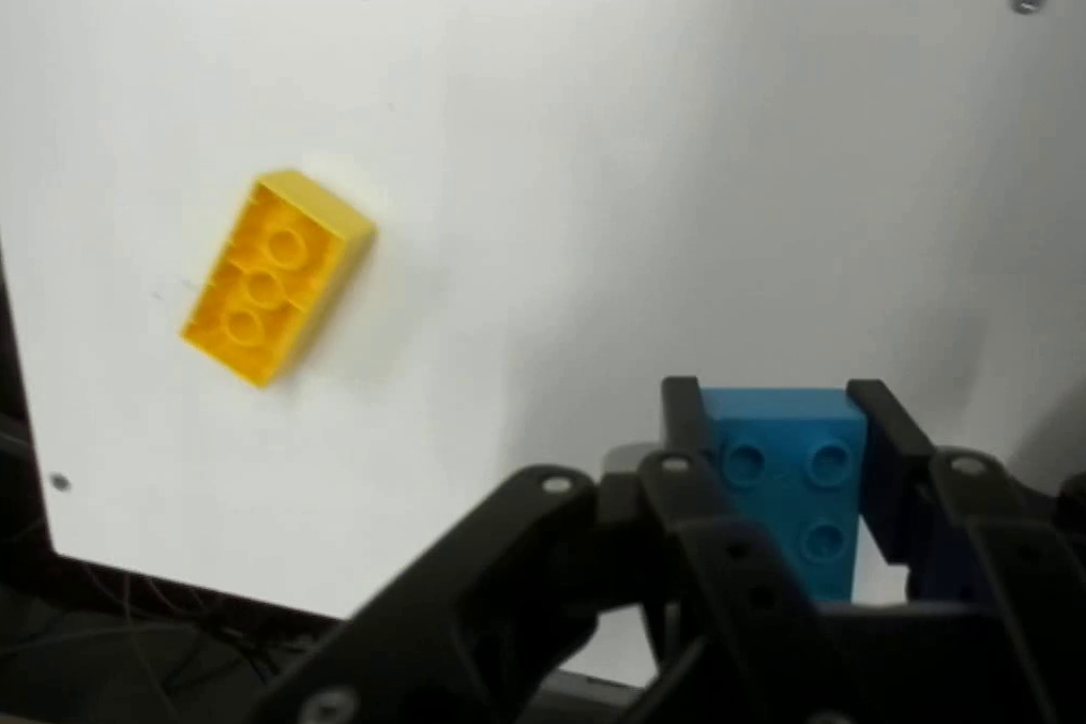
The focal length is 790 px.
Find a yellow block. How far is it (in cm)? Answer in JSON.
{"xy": [265, 283], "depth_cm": 24.5}
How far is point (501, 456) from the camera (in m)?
0.280
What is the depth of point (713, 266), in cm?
24.1
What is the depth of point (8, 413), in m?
1.318
